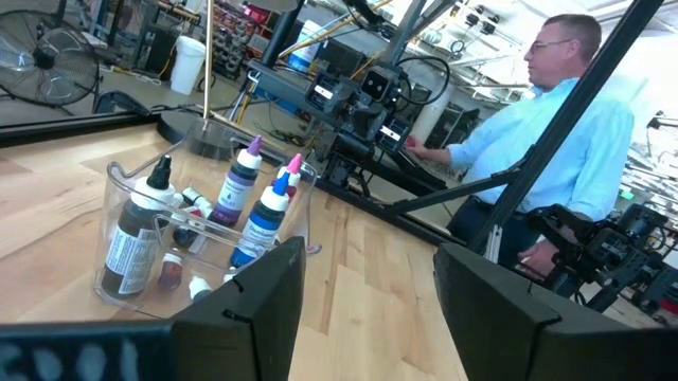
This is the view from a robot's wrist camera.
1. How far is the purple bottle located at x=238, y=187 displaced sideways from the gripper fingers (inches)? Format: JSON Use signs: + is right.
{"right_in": -5.5}
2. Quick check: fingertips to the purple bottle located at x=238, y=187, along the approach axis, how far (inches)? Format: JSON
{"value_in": 12.3}
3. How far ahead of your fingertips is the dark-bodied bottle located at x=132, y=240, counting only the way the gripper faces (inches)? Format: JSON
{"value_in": 5.2}
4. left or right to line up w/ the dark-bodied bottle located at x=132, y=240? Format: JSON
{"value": "left"}
